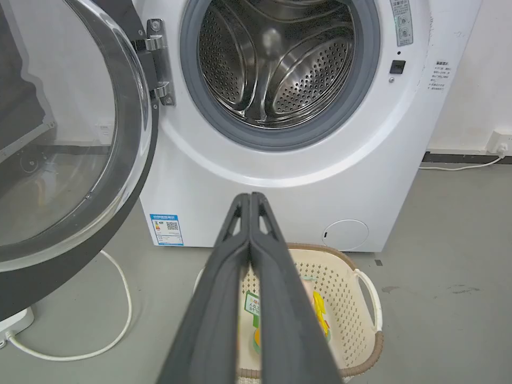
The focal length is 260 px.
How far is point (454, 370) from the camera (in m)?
0.48
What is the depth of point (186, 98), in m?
0.49
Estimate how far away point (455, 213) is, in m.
0.86
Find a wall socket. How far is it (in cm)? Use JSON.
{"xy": [504, 137], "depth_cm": 101.6}
